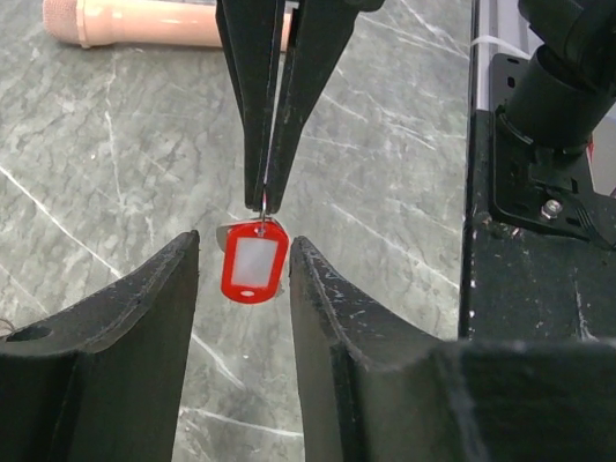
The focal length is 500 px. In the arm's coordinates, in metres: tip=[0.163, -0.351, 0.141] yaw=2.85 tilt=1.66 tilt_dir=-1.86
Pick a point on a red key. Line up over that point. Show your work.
Red key: pixel (258, 241)
Going straight down, the gripper lands at: (230, 408)
Gap right in the picture: about 0.006 m
Gap up in the picture: about 0.014 m
Picture right, in the arm's axes = (cos(yaw), sin(yaw)) = (cos(2.85), sin(2.85)) = (-0.958, 0.287)
Picture up, in the arm's axes = (-sin(yaw), cos(yaw)) = (-0.287, -0.958)
Move = gap right * picture right + gap up * picture up = 0.006 * (-0.958, 0.287) + 0.014 * (-0.287, -0.958) = (-0.010, -0.012) m
New position = tip + move = (0.163, -0.351) + (-0.010, -0.012) = (0.153, -0.363) m
Distance to move = sqrt((-0.010)^2 + (-0.012)^2) = 0.016 m
Already lined up (within 0.02 m)? 0.016 < 0.02, so yes
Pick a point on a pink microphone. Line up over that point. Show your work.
Pink microphone: pixel (91, 17)
Going straight down, the gripper lands at: (230, 408)
Gap right in the picture: about -0.126 m
Gap up in the picture: about 0.277 m
Picture right, in the arm's axes = (cos(yaw), sin(yaw)) = (cos(2.85), sin(2.85)) = (-0.958, 0.287)
Picture up, in the arm's axes = (-sin(yaw), cos(yaw)) = (-0.287, -0.958)
Move = gap right * picture right + gap up * picture up = -0.126 * (-0.958, 0.287) + 0.277 * (-0.287, -0.958) = (0.041, -0.302) m
New position = tip + move = (0.163, -0.351) + (0.041, -0.302) = (0.204, -0.653) m
Distance to move = sqrt(0.041^2 + (-0.302)^2) = 0.305 m
Already lined up (within 0.02 m)? 0.305 >= 0.02, so no
